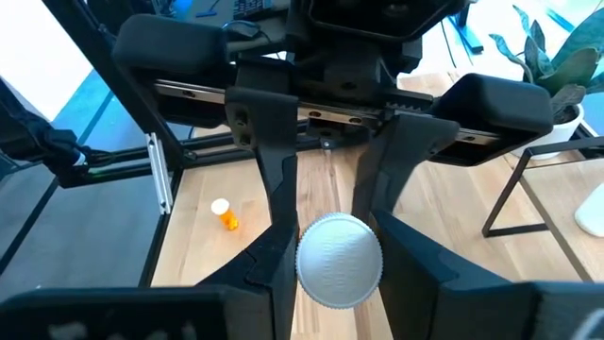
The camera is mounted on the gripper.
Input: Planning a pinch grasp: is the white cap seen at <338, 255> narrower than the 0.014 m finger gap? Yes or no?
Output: No.
